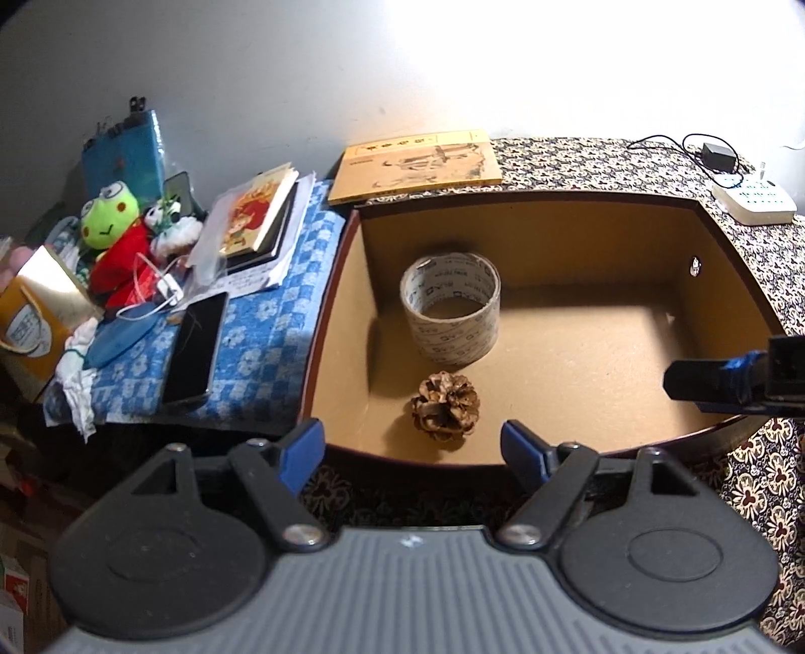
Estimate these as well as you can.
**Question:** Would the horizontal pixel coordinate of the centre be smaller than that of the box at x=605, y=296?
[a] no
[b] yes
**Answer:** [b]

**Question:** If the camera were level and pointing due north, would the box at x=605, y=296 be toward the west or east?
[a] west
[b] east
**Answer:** [b]

